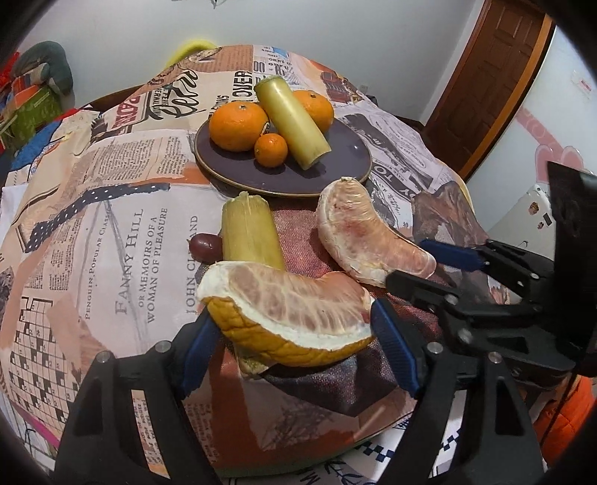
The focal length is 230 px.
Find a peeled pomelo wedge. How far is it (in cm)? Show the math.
Position in the image: (366, 235)
Endpoints: (341, 267), (386, 223)
Span in the image = sqrt((386 - 341)^2 + (267 - 223)^2) = 63 px
Real span: about 4.4 cm
Depth = focal length * real span / span in the image = 230 * 4.4 / 63 = 16.1 cm
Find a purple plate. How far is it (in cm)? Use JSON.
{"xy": [336, 168], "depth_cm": 23.7}
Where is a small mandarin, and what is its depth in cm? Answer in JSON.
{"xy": [271, 149], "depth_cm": 19.8}
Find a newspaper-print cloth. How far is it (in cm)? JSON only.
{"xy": [112, 209], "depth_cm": 14.0}
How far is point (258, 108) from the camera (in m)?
0.204
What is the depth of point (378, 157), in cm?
27.5
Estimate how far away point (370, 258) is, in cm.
15.1
